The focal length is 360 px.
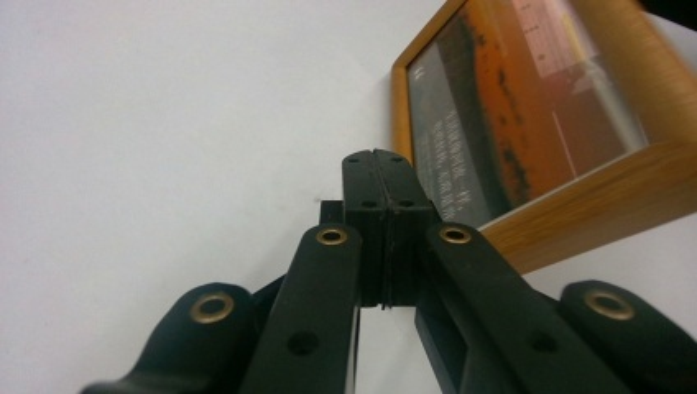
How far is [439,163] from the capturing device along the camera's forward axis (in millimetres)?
180

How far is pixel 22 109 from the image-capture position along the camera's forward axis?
0.697 ft

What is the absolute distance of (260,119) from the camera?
0.229 meters

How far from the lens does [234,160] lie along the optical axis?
0.207 m

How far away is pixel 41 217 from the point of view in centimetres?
17.4

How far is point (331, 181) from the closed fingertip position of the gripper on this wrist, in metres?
0.100

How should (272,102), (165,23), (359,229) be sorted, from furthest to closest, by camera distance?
(165,23)
(272,102)
(359,229)

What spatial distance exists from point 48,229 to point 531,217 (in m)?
0.213

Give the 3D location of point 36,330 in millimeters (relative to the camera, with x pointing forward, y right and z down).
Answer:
(145, -127, 55)

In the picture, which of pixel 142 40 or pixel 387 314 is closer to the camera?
pixel 387 314

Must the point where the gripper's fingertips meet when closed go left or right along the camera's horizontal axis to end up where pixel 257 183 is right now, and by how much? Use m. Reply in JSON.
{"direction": "left", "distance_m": 0.056}

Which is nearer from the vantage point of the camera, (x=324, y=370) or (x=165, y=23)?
(x=324, y=370)

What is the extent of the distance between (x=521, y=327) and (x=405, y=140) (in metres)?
0.162

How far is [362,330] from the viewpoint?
159 millimetres

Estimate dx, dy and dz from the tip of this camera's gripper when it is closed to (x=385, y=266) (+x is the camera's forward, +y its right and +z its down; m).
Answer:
(-0.024, 0.004, 0.021)

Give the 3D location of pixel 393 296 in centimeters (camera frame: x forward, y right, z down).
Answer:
(8.6, 1.1, 2.4)

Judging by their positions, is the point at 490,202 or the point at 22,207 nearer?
the point at 490,202

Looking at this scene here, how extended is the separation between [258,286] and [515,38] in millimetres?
165

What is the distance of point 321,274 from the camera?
65 millimetres

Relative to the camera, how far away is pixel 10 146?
0.642ft

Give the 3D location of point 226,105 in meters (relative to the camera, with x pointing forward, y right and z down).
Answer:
(0.233, -0.080, -0.060)

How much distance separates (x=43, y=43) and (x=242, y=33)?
0.446 feet

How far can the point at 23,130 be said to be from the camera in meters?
0.203

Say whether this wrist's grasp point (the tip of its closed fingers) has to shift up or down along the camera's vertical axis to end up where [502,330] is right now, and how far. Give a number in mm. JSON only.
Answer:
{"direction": "down", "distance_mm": 24}

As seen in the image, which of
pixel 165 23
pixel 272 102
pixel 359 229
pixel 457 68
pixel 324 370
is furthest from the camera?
pixel 165 23

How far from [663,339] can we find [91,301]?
19.0 cm

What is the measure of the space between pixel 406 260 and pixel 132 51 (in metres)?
0.268
